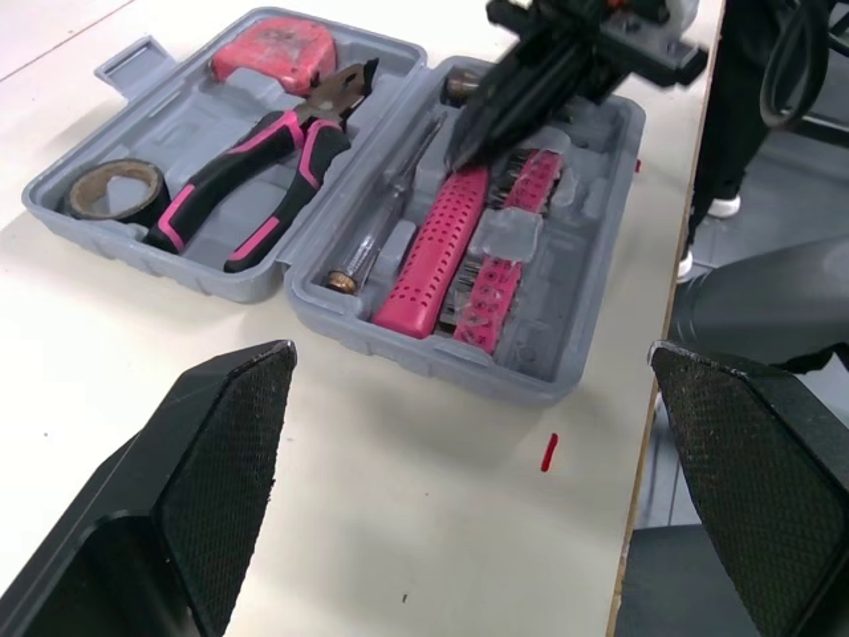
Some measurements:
need distance the pliers at (311, 126) to the tape roll at (93, 198)
Use meters.
0.106 m

How much is the width of the pink ribbed handle at (407, 312) in meters?
0.021 m

i need the depth for the tool case
Use meters.
0.274 m

